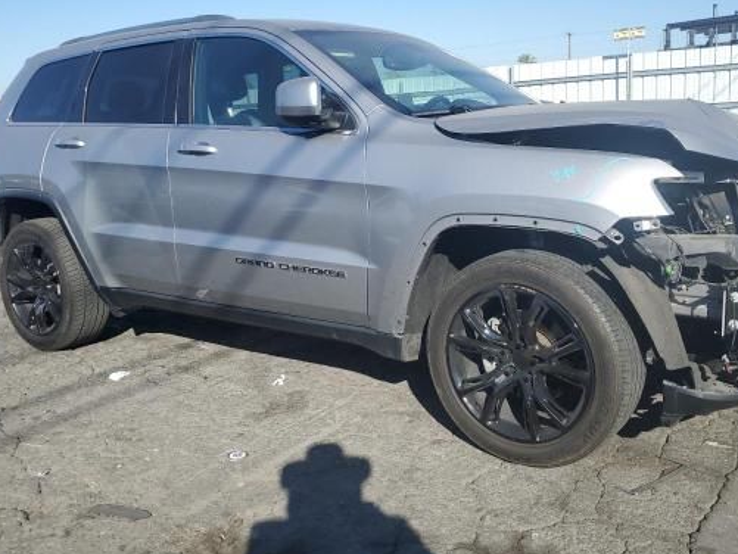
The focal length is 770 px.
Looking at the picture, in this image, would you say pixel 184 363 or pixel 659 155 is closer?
pixel 659 155

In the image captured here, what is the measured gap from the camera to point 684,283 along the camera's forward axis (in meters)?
2.97

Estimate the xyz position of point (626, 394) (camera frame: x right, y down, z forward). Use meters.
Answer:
(1.00, 0.45, 2.92)

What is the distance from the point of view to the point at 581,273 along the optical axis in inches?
118

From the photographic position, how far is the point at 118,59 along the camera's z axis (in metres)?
4.66

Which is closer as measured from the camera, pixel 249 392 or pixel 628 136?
pixel 628 136

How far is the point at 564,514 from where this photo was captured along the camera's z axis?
288 cm

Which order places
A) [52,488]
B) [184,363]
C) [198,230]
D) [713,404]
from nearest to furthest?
[713,404]
[52,488]
[198,230]
[184,363]

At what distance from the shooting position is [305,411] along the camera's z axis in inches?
157

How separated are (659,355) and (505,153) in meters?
1.00

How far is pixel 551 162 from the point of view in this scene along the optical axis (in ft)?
9.79

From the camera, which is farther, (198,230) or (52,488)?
(198,230)

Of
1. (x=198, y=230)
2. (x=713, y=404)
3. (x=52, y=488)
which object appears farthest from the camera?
(x=198, y=230)

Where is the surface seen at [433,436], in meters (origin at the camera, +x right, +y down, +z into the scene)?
(0.31, 0.75, 3.62)

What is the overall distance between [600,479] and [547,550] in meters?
0.58

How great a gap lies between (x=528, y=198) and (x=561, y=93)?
15.8 m

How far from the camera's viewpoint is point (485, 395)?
3.39 metres

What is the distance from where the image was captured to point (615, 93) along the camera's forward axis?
1697 cm

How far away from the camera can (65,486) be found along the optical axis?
3348 mm

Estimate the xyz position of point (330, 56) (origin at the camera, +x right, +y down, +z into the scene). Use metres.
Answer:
(-0.19, -1.08, 3.76)

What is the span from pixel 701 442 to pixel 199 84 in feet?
10.2

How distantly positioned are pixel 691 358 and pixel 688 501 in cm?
59

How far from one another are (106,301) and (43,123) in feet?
4.08
